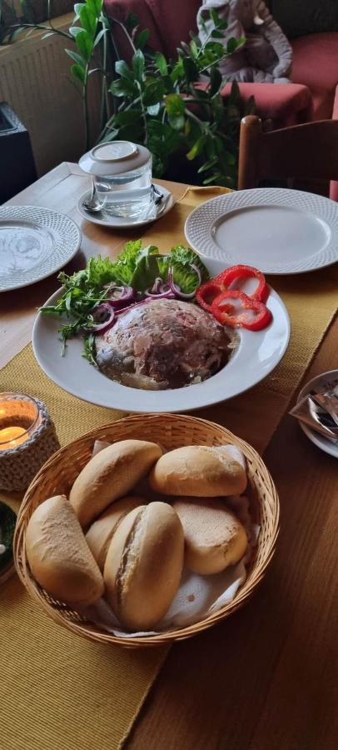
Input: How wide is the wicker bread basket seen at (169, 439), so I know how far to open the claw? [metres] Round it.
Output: Approximately 0.25 metres
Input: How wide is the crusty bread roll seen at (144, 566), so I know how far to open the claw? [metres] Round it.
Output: Approximately 0.06 metres
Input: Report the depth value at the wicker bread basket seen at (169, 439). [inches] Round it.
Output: Approximately 32 inches
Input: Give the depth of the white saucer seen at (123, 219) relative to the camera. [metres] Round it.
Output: Approximately 1.25 metres
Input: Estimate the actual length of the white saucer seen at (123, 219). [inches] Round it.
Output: Approximately 5 inches
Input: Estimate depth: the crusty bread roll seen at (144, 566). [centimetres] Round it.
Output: Approximately 67 centimetres
